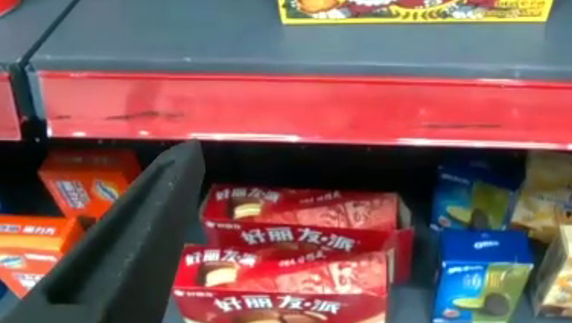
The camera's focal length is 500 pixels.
<question>distance from camera to pixel (127, 107)? I need it in cm. Roughly is fine.</question>
<answer>31 cm</answer>
<question>how far away is pixel (104, 25) from the camera in this shot
I need it in cm. Roughly is fine.</question>
<answer>35 cm</answer>
<question>What's the range from the camera to pixel (67, 113)? I need it in cm. Roughly is fine.</question>
<answer>32 cm</answer>
